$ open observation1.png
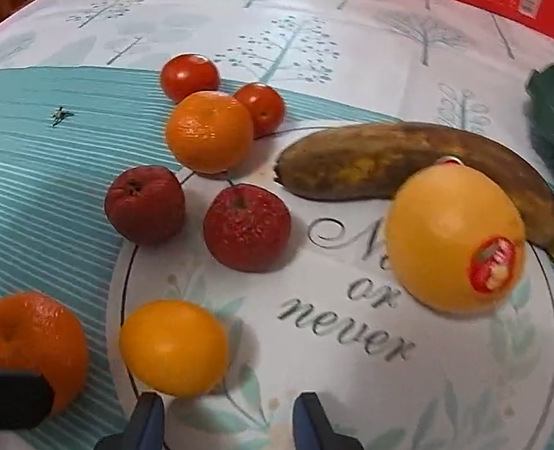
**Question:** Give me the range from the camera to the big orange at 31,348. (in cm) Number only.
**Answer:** 10.3

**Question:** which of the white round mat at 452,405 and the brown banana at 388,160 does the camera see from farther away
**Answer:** brown banana

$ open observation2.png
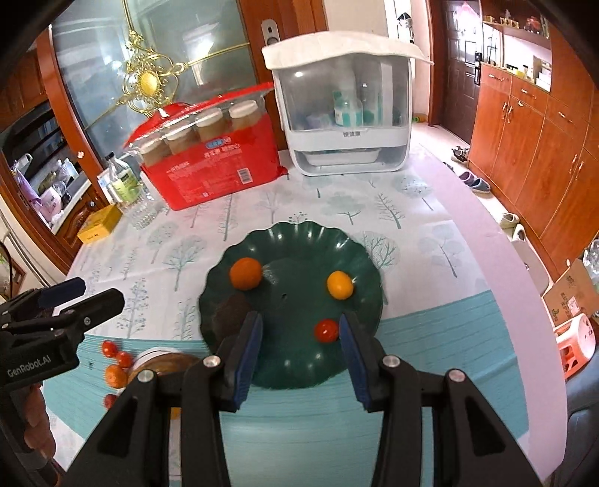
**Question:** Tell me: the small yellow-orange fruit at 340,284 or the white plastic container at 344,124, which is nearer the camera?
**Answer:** small yellow-orange fruit

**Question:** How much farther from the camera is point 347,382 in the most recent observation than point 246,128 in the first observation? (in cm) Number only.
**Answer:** 5.1

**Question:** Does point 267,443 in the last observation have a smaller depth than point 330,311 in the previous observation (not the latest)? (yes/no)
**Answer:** no

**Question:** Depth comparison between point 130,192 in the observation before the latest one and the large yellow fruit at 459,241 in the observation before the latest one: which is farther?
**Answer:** point 130,192 in the observation before the latest one

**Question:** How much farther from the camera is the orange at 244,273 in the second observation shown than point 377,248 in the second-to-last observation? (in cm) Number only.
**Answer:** 13.1

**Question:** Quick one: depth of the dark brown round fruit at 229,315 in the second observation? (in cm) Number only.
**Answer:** 23.9

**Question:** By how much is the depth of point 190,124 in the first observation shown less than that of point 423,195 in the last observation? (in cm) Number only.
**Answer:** 22.3

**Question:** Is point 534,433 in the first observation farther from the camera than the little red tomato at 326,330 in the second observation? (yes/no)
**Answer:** no

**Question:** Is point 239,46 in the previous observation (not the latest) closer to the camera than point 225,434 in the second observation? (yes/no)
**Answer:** no

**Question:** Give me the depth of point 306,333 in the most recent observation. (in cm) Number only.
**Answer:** 26.5

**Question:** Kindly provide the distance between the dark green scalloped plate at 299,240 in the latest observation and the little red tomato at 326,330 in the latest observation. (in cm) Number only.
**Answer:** 15.1

